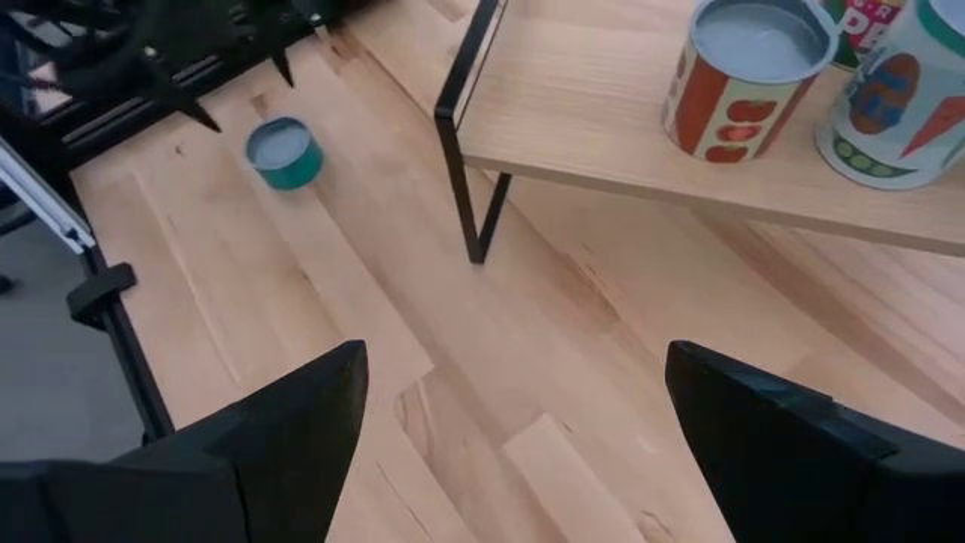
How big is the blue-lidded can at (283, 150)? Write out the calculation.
Real size ~ 7.3 cm
Endpoints: (261, 124), (310, 182)
Size in the image = sqrt((310 - 261)**2 + (182 - 124)**2) = 76 px
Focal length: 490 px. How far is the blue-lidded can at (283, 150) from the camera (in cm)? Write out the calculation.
Depth = focal length * real size / size in the image = 490 * 7.3 / 76 = 47.1 cm
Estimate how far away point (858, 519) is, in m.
0.061
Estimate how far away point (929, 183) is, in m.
0.246
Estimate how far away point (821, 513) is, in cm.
6.7
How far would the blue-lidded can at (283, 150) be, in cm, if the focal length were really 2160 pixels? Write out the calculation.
Depth = focal length * real size / size in the image = 2160 * 7.3 / 76 = 207.5 cm
